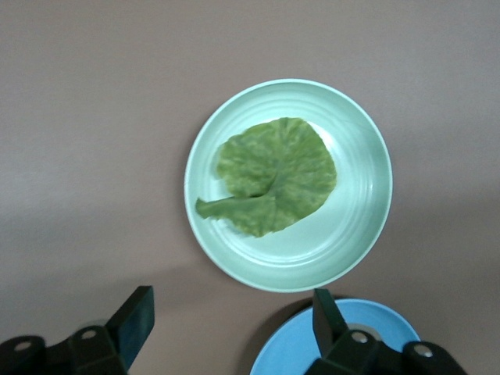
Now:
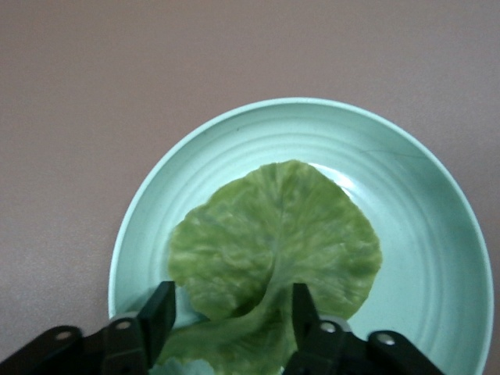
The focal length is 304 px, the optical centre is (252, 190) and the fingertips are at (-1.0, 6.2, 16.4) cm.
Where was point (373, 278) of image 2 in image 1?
[328, 194]
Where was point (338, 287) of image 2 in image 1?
[308, 196]
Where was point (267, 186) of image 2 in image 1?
[280, 130]
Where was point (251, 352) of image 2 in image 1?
[256, 218]
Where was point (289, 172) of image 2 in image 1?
[295, 124]
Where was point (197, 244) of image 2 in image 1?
[234, 157]
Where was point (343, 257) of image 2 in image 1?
[315, 180]
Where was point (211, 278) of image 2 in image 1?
[238, 177]
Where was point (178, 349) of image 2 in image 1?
[216, 211]
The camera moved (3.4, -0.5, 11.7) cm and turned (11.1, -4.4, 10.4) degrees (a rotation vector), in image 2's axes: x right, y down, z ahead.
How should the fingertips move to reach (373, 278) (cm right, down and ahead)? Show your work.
Same point in image 1: (328, 194)
Lens distortion: small
Without the rotation = (328, 194) rotated by (-11.1, 4.4, -10.4) degrees = (360, 238)
Parallax in y = 238 - 278 = -40 px
Pixels from centre = 238 - 190 = 48 px
Depth = (focal length * move down - pixels from centre * move ahead) / parallax = (304 * (-0.5) - 48 * 11.7) / (-40) = (-152 - 561.6) / (-40) = -713.6 / (-40) = 17.8 cm
Right of the camera = (x - centre x) * depth / focal length = (373 - 252) * 17.8 / 304 = 7.1 cm
Down from the camera = (y - centre y) * depth / focal length = (278 - 190) * 17.8 / 304 = 5.2 cm
From the fingertips = (right, down, depth) - fingertips = (7.1, 5.2, 17.8) - (-1.0, 6.2, 16.4) = (8.1, -1.0, 1.4) cm
Would the fingertips close on that exact spot? no
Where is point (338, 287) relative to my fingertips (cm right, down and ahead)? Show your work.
Same point in image 1: (308, 196)
Lens distortion: small
Without the rotation = (308, 196) rotated by (-11.1, 4.4, -10.4) degrees = (339, 243)
Parallax in y = 243 - 287 = -44 px
Pixels from centre = 243 - 190 = 53 px
Depth = (focal length * move down - pixels from centre * move ahead) / parallax = (304 * (-0.5) - 53 * 11.7) / (-44) = (-152 - 620.1) / (-44) = -772.1 / (-44) = 17.5 cm
Right of the camera = (x - centre x) * depth / focal length = (338 - 252) * 17.5 / 304 = 5.0 cm
Down from the camera = (y - centre y) * depth / focal length = (287 - 190) * 17.5 / 304 = 5.6 cm
From the fingertips = (right, down, depth) - fingertips = (5.0, 5.6, 17.5) - (-1.0, 6.2, 16.4) = (6.0, -0.6, 1.1) cm
Would the fingertips close on that exact spot? no
